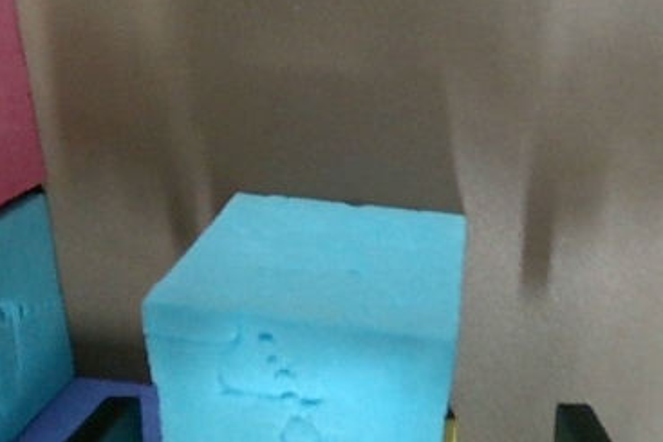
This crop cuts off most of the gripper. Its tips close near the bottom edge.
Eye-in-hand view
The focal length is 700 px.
Q1. Which way, up or down in the wrist camera picture, should the jaws move so they point straight at the block?
A1. up

Q2. Give me the side offset to the block, measured from the fingertips. In m, please. Count right as positive.
A2. -0.006

